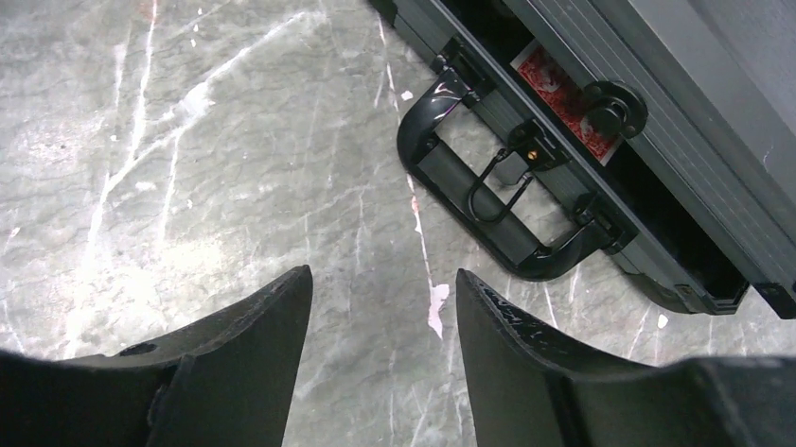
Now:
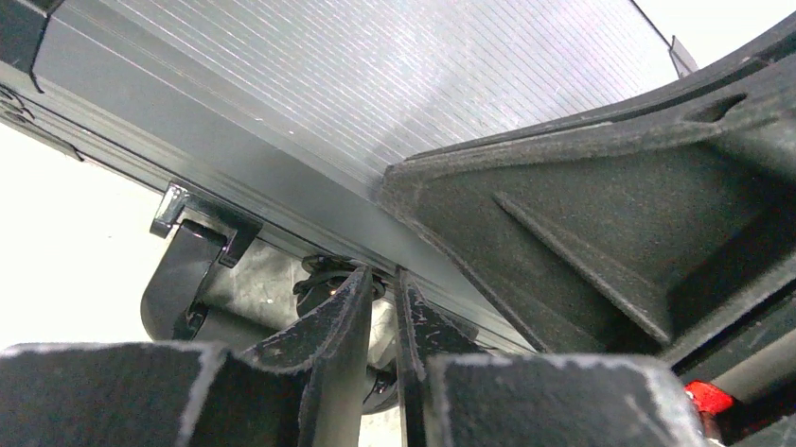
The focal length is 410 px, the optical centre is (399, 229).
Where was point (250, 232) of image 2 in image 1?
[485, 88]
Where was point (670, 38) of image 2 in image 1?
out of view
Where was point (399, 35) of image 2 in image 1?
out of view
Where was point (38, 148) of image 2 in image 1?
[366, 17]
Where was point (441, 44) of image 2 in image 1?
out of view
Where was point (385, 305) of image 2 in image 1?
[552, 209]
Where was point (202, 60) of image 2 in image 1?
out of view
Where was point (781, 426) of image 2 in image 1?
out of view
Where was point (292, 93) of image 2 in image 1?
out of view
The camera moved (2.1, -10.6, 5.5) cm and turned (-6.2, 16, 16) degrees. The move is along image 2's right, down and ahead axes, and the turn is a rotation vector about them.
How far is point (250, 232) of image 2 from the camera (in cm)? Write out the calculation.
Match in image 1: (485, 88)
Lens distortion: small
With the camera's turn undone = (485, 88) rotated by (6.2, -16, -16) degrees = (322, 34)
Parallax in y = 34 - 232 = -198 px
Pixels from centre = 34 - 229 = -195 px
Depth = (focal length * move down - pixels from centre * move ahead) / parallax = (410 * (-10.6) - (-195) * 5.5) / (-198) = (-4346 - (-1072.5)) / (-198) = -3273.5 / (-198) = 16.5 cm
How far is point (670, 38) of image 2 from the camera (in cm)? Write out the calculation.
Match in image 1: out of view, so can't triangulate
Estimated depth: about 24.6 cm
